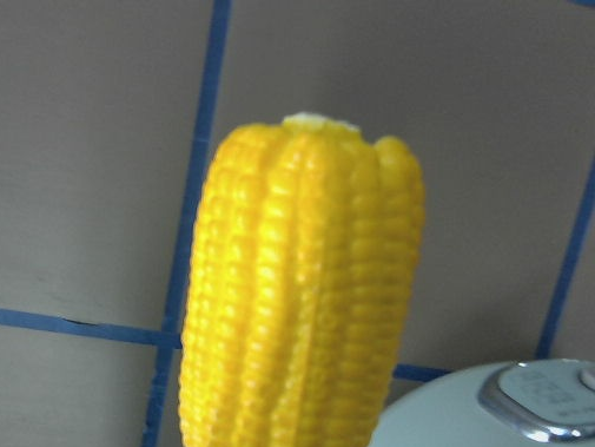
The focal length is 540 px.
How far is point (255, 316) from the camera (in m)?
0.12
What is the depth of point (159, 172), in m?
0.32
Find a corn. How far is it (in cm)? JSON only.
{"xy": [308, 229], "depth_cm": 11.2}
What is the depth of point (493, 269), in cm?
34.1
